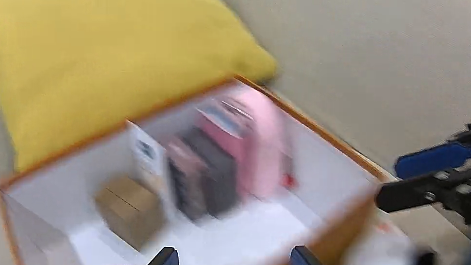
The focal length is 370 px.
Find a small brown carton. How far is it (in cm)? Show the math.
Position in the image: (130, 209)
Edges: (106, 183), (154, 234)
Apparent size = sqrt((154 - 106)**2 + (234 - 183)**2) = 70 px
Real size ~ 7.2 cm
Depth = focal length * real size / apparent size = 370 * 7.2 / 70 = 38.1 cm
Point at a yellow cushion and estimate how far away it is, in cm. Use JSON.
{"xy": [103, 48], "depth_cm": 50.7}
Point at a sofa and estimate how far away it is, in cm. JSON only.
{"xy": [380, 39], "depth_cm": 44.7}
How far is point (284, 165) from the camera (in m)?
0.388
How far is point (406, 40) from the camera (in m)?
0.418
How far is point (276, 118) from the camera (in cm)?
36.2
